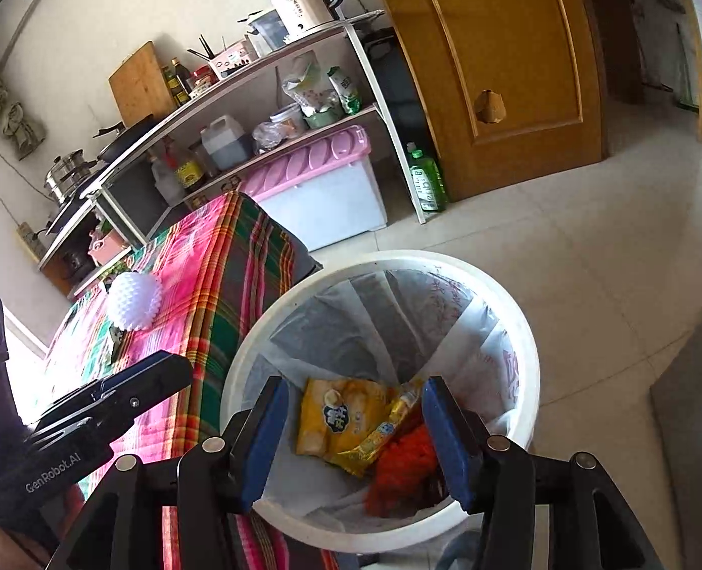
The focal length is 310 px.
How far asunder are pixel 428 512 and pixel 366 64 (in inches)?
36.39

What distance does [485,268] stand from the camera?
82.9cm

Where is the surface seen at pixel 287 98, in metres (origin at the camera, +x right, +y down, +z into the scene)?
(-0.263, -0.788, 1.121)

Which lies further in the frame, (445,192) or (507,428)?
(445,192)

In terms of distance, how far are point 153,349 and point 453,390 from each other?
303 millimetres

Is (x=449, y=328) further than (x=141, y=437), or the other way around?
(x=449, y=328)

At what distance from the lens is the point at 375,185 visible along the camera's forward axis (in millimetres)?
1007

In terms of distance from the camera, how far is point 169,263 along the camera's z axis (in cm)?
38.7

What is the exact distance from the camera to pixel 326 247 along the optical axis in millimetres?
1173

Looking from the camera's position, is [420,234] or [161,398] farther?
[420,234]

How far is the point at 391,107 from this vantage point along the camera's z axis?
0.957 meters

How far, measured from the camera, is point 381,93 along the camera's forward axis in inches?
29.83

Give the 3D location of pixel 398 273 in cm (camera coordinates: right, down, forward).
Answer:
(4.3, -1.0, 28.2)

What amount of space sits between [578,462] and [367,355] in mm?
300

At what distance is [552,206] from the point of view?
2.940 feet

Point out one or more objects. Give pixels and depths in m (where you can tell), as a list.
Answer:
- light wall [77,33]
- bin [527,336]: 0.174 m

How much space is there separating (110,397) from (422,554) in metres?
0.601

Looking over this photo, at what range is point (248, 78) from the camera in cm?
78.6
